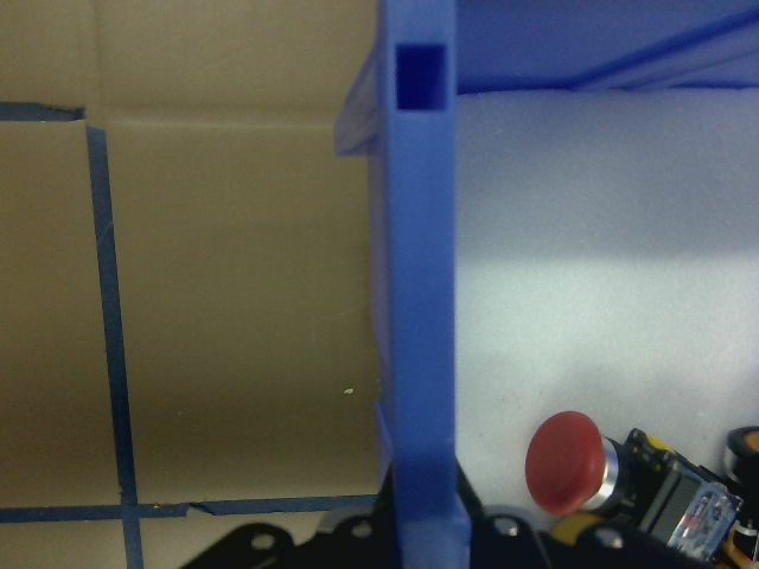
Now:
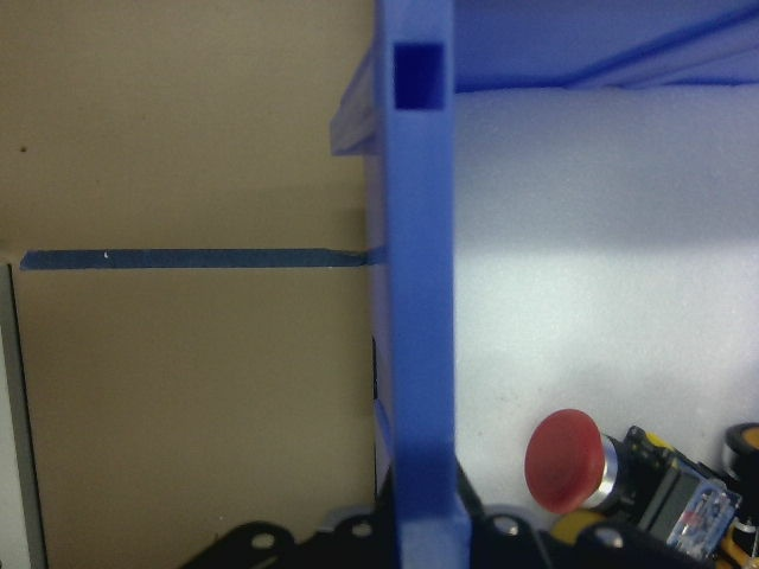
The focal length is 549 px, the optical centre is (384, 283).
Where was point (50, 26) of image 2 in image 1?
out of view
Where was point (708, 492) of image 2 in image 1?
moved
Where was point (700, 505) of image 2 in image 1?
moved
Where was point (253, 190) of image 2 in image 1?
out of view
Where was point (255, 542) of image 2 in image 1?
on the gripper
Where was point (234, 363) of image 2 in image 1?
out of view
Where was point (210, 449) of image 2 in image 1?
out of view
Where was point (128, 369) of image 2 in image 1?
out of view
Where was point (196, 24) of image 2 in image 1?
out of view
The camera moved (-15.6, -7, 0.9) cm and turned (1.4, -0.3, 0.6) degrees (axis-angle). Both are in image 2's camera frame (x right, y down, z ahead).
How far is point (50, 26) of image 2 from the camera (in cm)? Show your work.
Same point in image 1: out of view, so can't triangulate
Estimated depth ≈ 26.8 cm
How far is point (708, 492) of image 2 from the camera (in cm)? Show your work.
Same point in image 1: it moved, so can't triangulate
Estimated depth ≈ 21.0 cm
